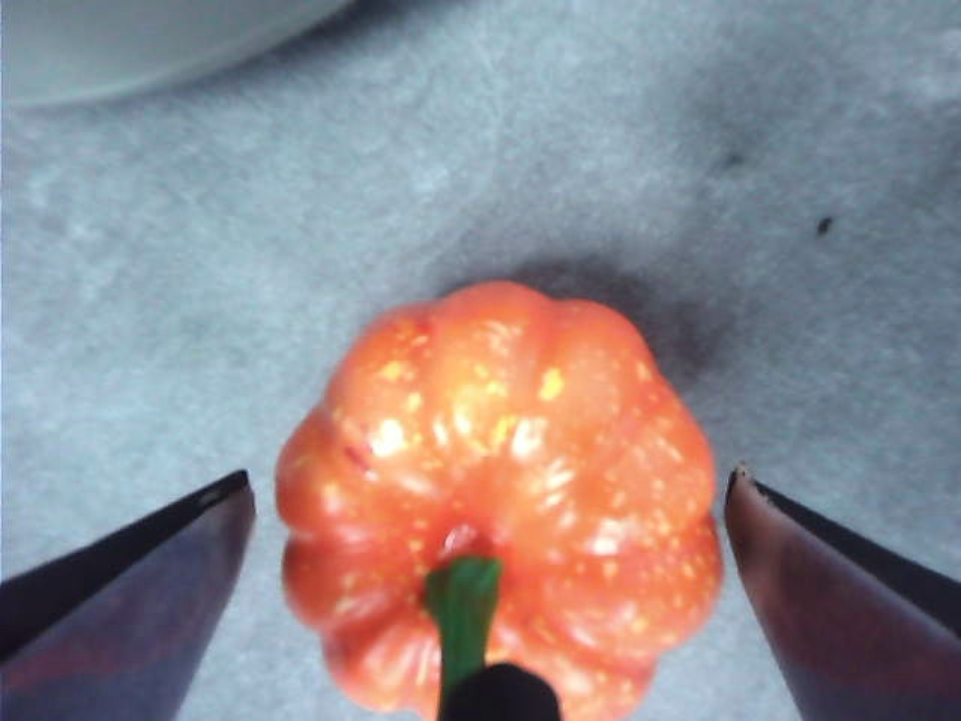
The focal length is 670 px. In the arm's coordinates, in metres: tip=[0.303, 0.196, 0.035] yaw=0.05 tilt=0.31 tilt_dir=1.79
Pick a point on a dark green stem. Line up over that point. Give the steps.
Dark green stem: pixel (461, 589)
Going straight down, the gripper lands at: (491, 489)
Gap right in the picture ≈ -0.002 m
Gap up in the picture ≈ -0.006 m
Picture right, in the arm's axes = (cos(yaw), sin(yaw)) = (cos(0.05), sin(0.05)) = (0.999, 0.050)
Picture up, in the arm's axes = (-sin(yaw), cos(yaw)) = (-0.050, 0.999)
Move = gap right × picture right + gap up × picture up = -0.002 × (0.999, 0.050) + (-0.006) × (-0.050, 0.999) = (-0.002, -0.006) m
Goal = tip + move = (0.303, 0.196) + (-0.002, -0.006) = (0.301, 0.190) m
Length of the move = √((-0.002)² + (-0.006)²) = 0.006 m
Lined up before the move (within 0.02 m)? 0.006 < 0.02, so yes
